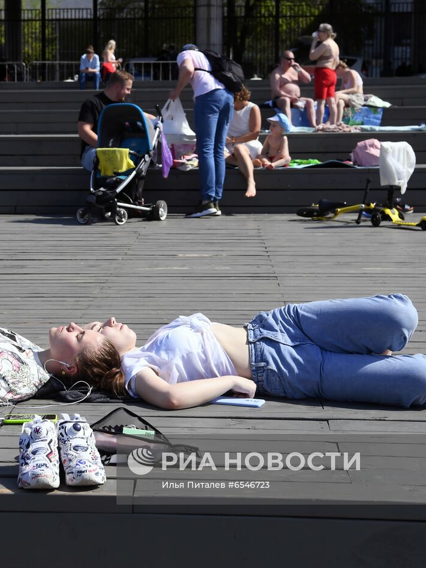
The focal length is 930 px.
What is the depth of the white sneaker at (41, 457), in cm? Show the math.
Edge pixels: (38, 416), (38, 489)
Actual size parallel to the image plane ~ 23.7 cm
Size in the image = 489 - 416 = 73 px
Depth = focal length * actual size / size in the image = 930 * 23.7 / 73 = 301.9 cm
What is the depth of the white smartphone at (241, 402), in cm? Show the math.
Edge pixels: (212, 400), (264, 404)
Actual size parallel to the image plane ~ 21.6 cm
Size in the image = sqrt((264 - 212)**2 + (404 - 400)**2) = 52 px
Depth = focal length * actual size / size in the image = 930 * 21.6 / 52 = 386.3 cm
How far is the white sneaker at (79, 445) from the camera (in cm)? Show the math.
Edge pixels: (72, 415), (87, 486)
Actual size parallel to the image plane ~ 23.8 cm
Size in the image = sqrt((87 - 72)**2 + (486 - 415)**2) = 73 px
Depth = focal length * actual size / size in the image = 930 * 23.8 / 73 = 303.2 cm
